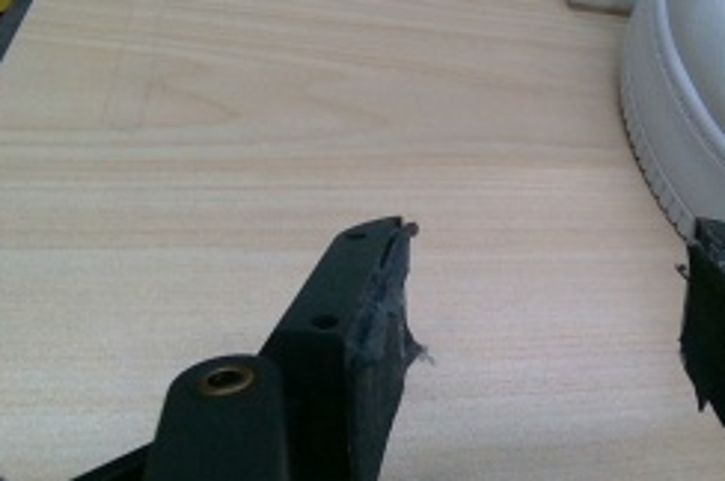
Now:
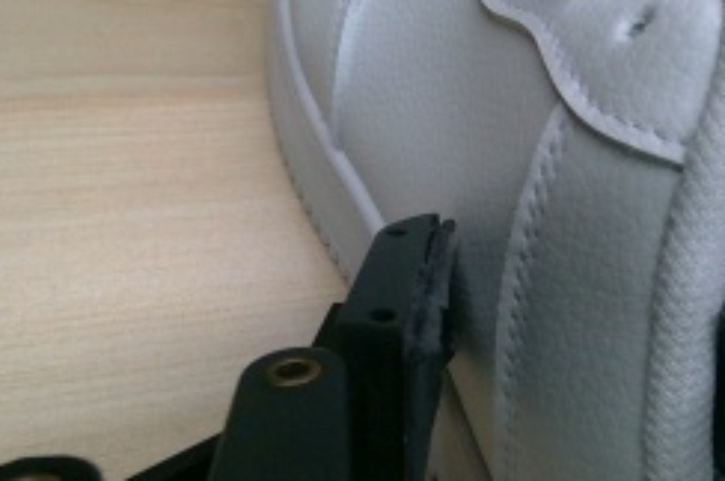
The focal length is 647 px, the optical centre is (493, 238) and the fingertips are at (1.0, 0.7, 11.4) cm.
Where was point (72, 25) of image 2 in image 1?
[471, 102]
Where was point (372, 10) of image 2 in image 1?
out of view
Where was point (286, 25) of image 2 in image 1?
[695, 100]
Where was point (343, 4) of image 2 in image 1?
out of view
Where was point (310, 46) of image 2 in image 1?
out of view
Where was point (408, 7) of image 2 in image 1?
out of view
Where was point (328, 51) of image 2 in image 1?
out of view
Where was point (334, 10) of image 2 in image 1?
out of view
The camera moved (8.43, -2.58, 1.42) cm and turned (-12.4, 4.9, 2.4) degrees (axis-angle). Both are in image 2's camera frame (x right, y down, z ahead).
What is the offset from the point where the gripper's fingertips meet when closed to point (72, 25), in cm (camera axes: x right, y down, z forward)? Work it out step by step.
Match in image 1: (471, 102)
Lens distortion: small
Without the rotation = (471, 102) rotated by (12.4, -4.9, -2.4) degrees = (402, -53)
Disparity in x = 402 − 72 = 330 px
Pixels from centre = 402 − 493 = -91 px
Depth = (focal length × move right − pixels from centre × move ahead) / disparity = (647 × 8.43 − (-91) × 1.42) / 330 = (5454.21 − (-129.22)) / 330 = 5583.43 / 330 = 16.9 cm
Right of the camera = (x − centre x) × depth / focal length = (72 − 493) × 16.9 / 647 = -11.0 cm
Down from the camera = (y − centre y) × depth / focal length = (25 − 238) × 16.9 / 647 = -5.6 cm
From the fingertips = (right, down, depth) − fingertips = (-11.0, -5.6, 16.9) − (1.0, 0.7, 11.4) = (-12.0, -6.3, 5.5) cm
Would the fingertips close on that exact spot? no
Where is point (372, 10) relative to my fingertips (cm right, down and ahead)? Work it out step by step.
Match in image 1: out of view, so can't triangulate
Depth ≈ 12.0 cm
Right of the camera = (x − centre x) × depth / focal length = (372 − 493) × 12.0 / 647 = -2.2 cm
Down from the camera = (y − centre y) × depth / focal length = (10 − 238) × 12.0 / 647 = -4.2 cm
From the fingertips = (right, down, depth) − fingertips = (-2.2, -4.2, 12.0) − (1.0, 0.7, 11.4) = (-3.2, -4.9, 0.6) cm
Would the fingertips close on that exact spot? no
